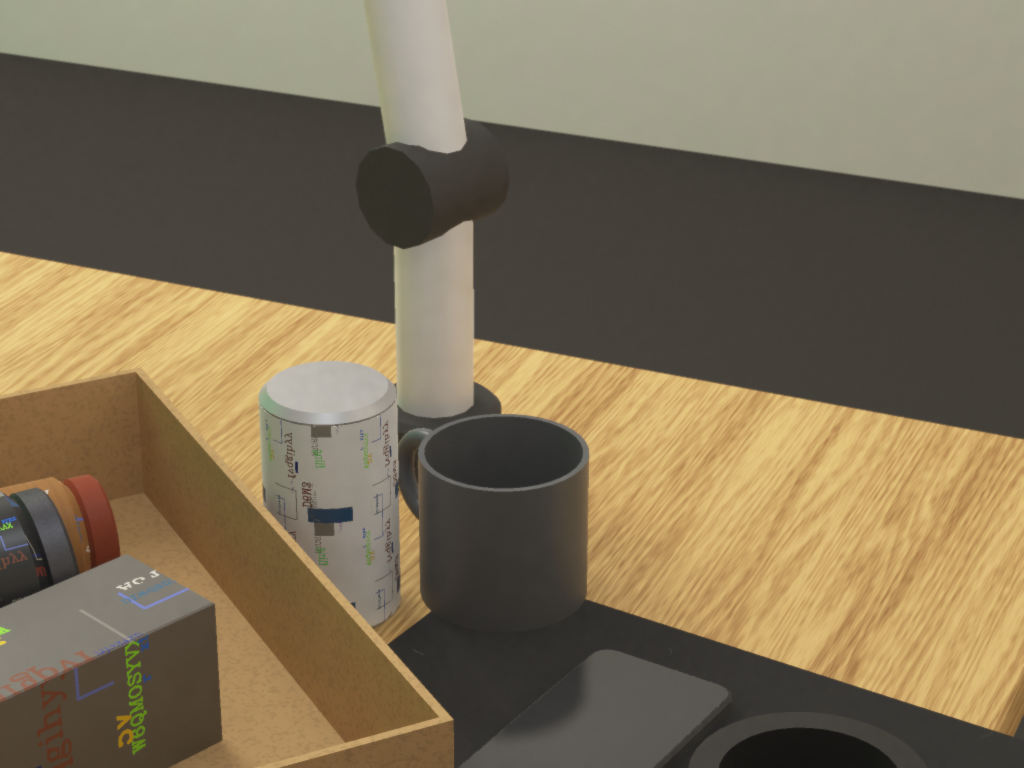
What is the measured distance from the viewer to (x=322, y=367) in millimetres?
1234

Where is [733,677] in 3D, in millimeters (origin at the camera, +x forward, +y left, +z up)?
(1208, -105, -139)

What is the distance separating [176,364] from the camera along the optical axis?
1525mm

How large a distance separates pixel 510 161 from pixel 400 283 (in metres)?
2.303

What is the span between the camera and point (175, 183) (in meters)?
3.562

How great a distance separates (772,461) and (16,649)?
0.488 meters

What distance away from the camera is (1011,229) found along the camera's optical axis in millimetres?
3414

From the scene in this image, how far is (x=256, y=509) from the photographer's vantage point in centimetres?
120.1

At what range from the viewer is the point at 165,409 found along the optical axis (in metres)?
1.303

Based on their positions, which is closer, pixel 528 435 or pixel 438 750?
pixel 438 750

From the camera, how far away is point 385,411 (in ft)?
3.941

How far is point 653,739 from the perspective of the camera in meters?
1.145

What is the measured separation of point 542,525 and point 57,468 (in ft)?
0.917

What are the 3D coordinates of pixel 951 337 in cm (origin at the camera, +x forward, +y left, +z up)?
(309.7, -53.5, 5.7)

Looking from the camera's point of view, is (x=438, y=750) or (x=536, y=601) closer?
(x=438, y=750)

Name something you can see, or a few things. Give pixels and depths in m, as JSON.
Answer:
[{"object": "can", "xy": [337, 476], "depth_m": 1.198}]

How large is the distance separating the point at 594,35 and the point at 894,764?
269.5cm

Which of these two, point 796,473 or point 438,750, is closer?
point 438,750
